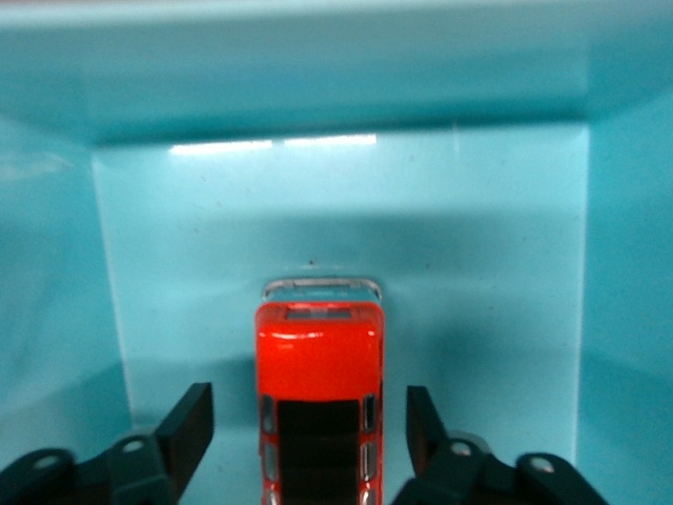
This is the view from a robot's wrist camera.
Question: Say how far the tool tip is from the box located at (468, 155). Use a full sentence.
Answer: From the fingertips, the distance to the box located at (468, 155) comes to 12 centimetres.

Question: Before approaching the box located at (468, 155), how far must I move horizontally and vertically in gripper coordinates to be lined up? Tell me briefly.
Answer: Move the gripper 7 centimetres right and 10 centimetres up.

